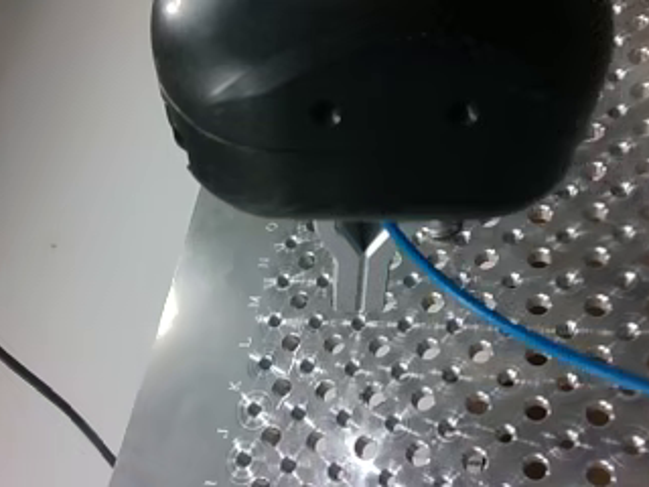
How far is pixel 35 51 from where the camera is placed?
1774 millimetres

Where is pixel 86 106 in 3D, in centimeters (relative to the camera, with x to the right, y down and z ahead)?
(-60.1, -34.5, 155.6)

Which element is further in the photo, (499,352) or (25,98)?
(25,98)

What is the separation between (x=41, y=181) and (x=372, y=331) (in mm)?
1406

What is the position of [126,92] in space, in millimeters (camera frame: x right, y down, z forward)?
(-489, -374, 1529)

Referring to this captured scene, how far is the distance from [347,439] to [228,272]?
0.103 meters

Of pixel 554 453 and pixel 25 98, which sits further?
pixel 25 98

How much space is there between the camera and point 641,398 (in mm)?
213

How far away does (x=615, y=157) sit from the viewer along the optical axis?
260mm

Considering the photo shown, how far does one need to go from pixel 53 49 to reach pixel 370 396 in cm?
179.2

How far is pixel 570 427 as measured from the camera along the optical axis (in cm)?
21.6

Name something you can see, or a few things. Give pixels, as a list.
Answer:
- cable (534, 339)

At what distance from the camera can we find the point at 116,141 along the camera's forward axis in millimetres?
1450

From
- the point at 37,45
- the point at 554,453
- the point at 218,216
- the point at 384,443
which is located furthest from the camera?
the point at 37,45

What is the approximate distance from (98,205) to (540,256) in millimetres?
1252

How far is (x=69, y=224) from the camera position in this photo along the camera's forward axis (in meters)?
1.354

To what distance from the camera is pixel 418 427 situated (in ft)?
0.768

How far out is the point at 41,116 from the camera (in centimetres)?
160.5
